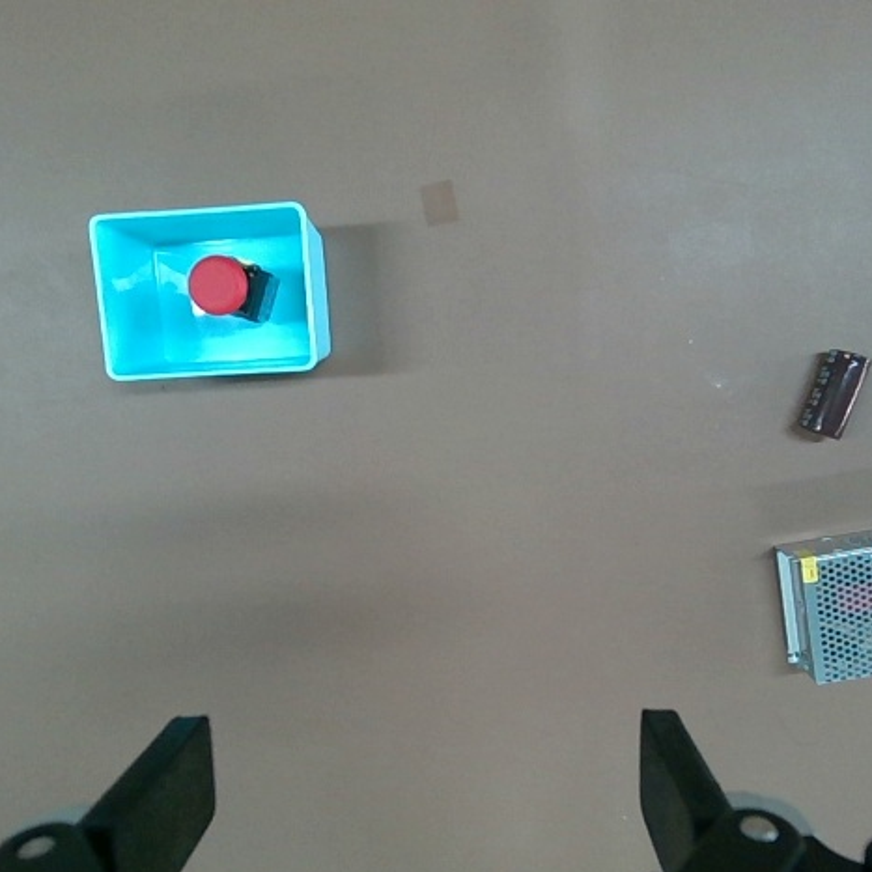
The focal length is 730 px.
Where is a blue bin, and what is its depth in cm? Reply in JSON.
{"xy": [157, 337], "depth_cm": 54.3}
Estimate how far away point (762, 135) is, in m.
0.513
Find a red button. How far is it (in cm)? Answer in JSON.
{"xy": [219, 284], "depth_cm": 46.7}
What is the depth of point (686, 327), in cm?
53.5
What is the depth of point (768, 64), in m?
0.506
